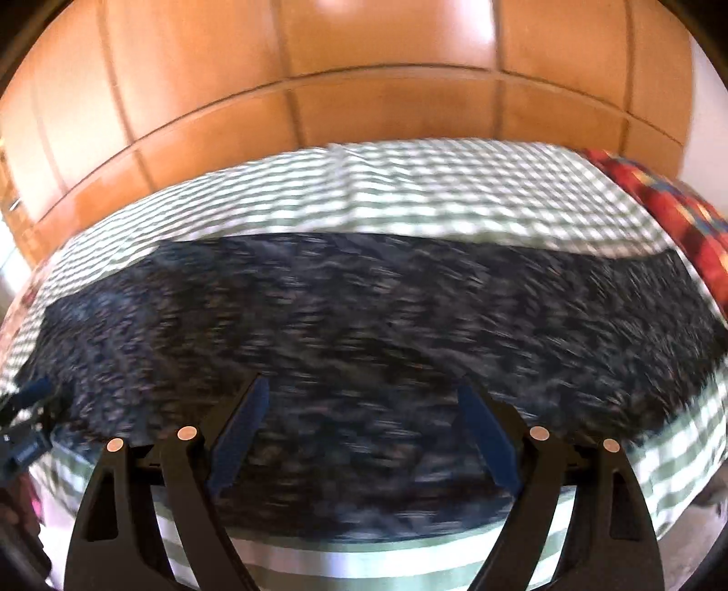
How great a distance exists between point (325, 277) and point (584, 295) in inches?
7.14

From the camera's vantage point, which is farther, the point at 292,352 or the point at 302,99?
the point at 302,99

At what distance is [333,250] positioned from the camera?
0.197 metres

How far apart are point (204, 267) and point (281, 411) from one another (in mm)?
146

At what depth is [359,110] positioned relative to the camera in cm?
41.6

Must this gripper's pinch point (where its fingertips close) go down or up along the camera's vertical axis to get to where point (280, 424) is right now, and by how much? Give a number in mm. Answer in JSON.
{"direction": "down", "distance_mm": 24}

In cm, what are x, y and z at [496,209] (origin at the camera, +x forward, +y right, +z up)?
(24.7, 13.2, 9.4)

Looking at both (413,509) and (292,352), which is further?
(292,352)

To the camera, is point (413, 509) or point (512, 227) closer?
point (413, 509)

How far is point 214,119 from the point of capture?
1.309 feet

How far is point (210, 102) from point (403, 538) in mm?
638

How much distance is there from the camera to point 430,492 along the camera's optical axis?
3.66 inches

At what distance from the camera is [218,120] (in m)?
0.403

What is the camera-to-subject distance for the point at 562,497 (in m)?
0.086

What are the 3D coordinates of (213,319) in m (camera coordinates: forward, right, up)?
(0.178, -0.107, -0.011)

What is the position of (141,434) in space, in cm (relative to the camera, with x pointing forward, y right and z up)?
(11.7, -13.7, -8.0)

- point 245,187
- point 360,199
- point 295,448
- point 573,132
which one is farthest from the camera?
point 573,132

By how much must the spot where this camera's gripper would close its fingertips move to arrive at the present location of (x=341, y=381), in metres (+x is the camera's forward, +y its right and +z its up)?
(0.009, -0.013, -0.003)

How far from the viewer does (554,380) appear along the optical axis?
12.1 centimetres

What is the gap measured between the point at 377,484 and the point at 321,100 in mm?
535

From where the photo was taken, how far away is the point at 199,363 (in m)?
0.155

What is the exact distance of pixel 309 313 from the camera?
0.563 ft

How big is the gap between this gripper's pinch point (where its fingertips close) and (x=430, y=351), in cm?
3.8

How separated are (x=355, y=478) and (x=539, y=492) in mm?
79

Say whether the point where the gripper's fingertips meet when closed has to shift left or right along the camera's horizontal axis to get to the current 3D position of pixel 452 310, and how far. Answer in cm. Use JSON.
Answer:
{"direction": "right", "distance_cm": 5.1}

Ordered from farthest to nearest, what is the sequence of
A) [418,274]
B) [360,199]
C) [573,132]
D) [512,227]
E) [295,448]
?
1. [573,132]
2. [360,199]
3. [512,227]
4. [418,274]
5. [295,448]

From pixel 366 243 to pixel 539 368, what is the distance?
0.456ft
